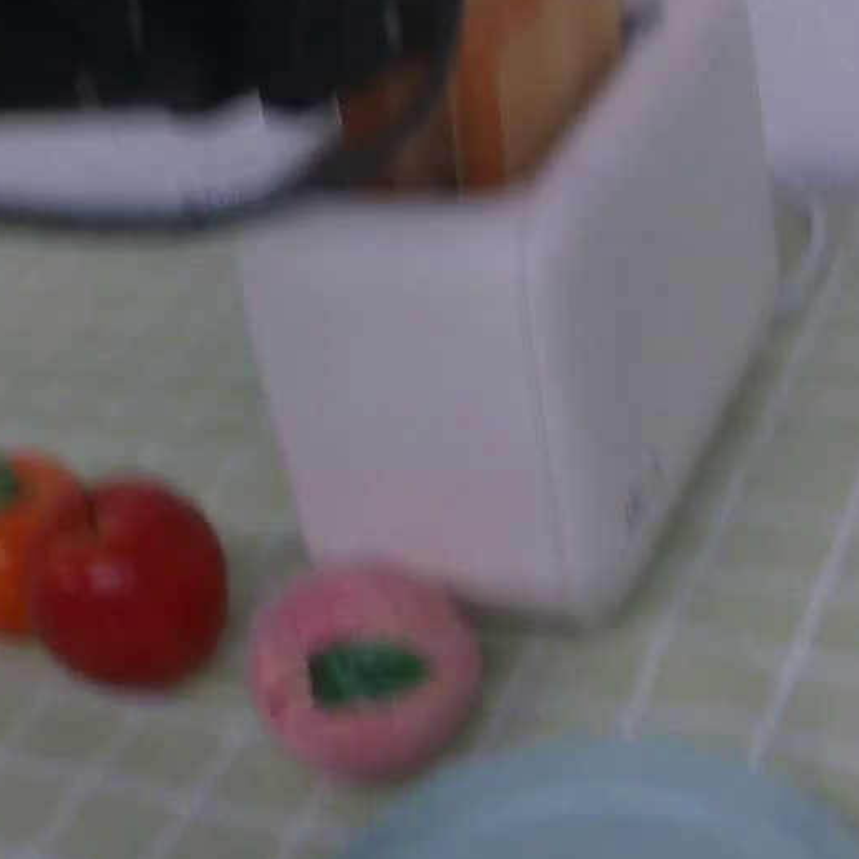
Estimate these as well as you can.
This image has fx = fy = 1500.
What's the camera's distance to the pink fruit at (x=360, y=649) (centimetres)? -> 48.9 cm
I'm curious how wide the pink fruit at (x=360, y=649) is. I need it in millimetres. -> 77 mm
